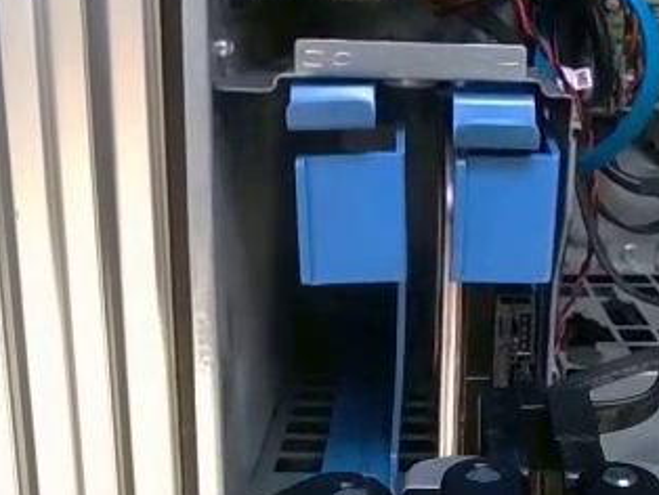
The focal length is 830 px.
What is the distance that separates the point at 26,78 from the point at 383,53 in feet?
0.687

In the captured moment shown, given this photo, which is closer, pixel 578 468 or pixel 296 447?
pixel 578 468

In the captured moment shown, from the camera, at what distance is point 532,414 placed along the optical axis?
0.473 ft

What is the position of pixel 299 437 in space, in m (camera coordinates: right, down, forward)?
(-0.008, 0.053, 0.245)

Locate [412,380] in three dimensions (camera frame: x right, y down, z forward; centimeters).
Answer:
(2.2, 3.5, 22.5)

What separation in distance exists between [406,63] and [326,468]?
119mm

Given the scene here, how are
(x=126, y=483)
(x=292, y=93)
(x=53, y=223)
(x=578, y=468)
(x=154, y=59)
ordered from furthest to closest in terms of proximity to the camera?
(x=126, y=483), (x=53, y=223), (x=154, y=59), (x=292, y=93), (x=578, y=468)

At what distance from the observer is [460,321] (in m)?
0.172

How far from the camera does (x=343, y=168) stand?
16.2 centimetres

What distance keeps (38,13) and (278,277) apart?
0.149 meters

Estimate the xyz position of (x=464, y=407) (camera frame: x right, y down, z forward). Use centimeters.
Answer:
(2.9, 3.4, 17.8)

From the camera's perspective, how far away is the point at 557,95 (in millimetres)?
155

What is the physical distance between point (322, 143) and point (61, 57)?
191 mm

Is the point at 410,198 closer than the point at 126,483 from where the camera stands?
Yes

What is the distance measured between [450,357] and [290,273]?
9.9 cm

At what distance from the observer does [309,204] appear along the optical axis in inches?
6.47

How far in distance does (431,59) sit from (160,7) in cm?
18.4

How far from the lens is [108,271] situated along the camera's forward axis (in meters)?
0.345

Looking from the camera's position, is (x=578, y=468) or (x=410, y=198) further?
(x=410, y=198)

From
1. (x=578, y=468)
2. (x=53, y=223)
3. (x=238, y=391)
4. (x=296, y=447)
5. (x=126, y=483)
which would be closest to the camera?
(x=578, y=468)

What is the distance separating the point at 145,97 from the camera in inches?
12.68

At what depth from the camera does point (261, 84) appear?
0.163 m

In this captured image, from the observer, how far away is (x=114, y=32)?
0.316 metres
